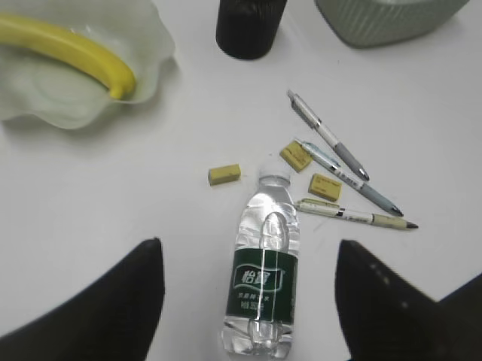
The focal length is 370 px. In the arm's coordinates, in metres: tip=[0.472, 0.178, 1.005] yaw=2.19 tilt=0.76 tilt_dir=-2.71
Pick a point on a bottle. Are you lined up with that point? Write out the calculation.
Bottle: at (263, 274)
Going straight down, the gripper lands at: (197, 298)
Gap right in the image ≈ 0.049 m
Gap up in the image ≈ 0.018 m
Image right, in the arm's axes = (cos(yaw), sin(yaw)) = (cos(2.19), sin(2.19)) = (-0.580, 0.814)
Image up, in the arm's axes = (-sin(yaw), cos(yaw)) = (-0.814, -0.580)
Move = gap right × image right + gap up × image up = 0.049 × (-0.580, 0.814) + 0.018 × (-0.814, -0.580) = (-0.043, 0.029) m
Goal = tip + move = (0.472, 0.178) + (-0.043, 0.029) = (0.429, 0.207) m
Distance to move = √((-0.043)² + 0.029²) = 0.052 m
Lined up (within 0.02 m)? 0.052 ≥ 0.02, so no
